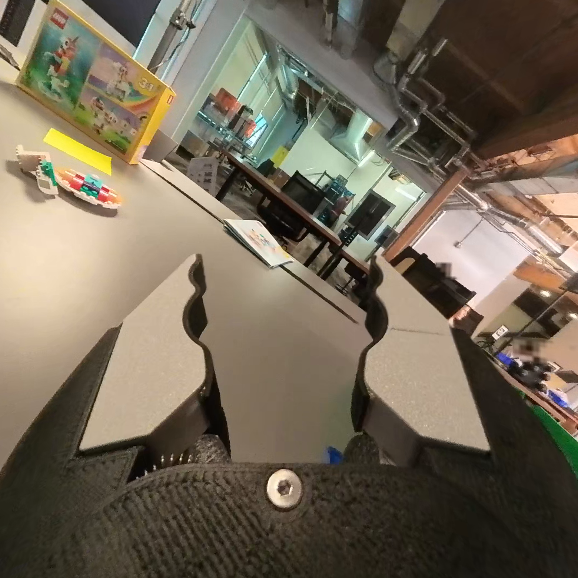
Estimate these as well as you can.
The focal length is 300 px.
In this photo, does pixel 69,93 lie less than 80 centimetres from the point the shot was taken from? yes
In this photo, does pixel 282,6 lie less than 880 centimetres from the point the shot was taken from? yes
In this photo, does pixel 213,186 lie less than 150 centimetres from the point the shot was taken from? no
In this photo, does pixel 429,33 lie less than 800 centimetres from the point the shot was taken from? yes
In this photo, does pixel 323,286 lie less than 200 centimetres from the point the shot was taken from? yes
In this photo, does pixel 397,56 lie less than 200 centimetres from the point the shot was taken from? no
